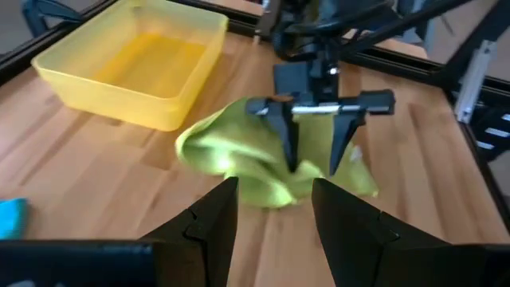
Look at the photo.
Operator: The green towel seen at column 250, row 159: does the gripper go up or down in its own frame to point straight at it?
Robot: down
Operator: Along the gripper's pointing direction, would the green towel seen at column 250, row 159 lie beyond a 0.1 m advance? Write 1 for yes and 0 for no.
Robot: 1
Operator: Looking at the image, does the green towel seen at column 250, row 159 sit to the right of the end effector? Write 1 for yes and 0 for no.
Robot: 0
